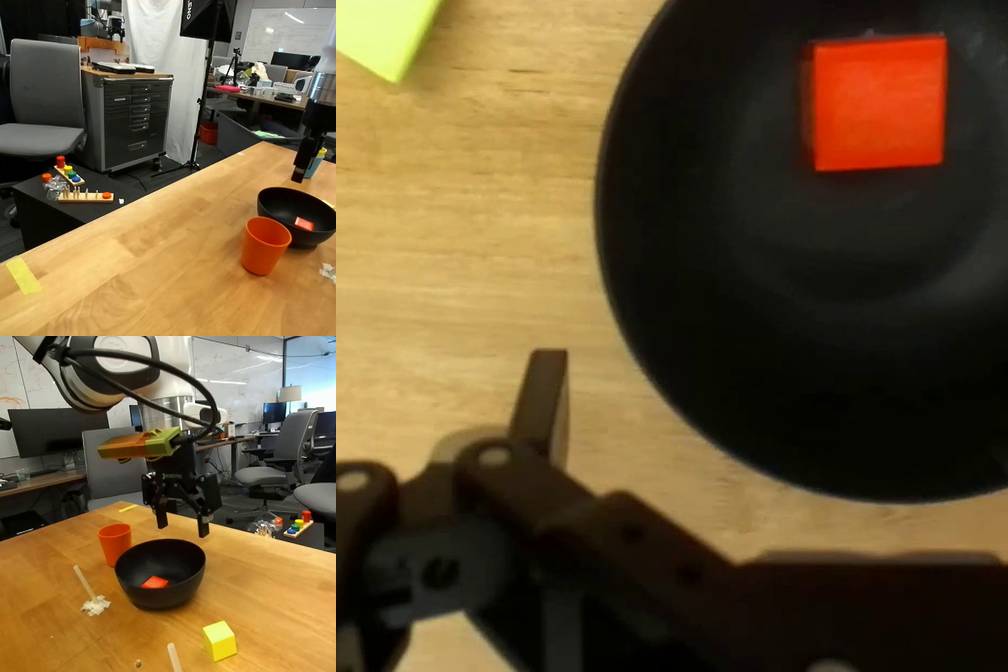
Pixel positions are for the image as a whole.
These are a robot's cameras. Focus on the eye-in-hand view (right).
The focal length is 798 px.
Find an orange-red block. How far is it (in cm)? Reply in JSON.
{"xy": [881, 102], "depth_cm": 23.1}
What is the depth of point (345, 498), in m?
0.103
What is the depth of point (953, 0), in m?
0.238
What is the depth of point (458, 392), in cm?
30.2
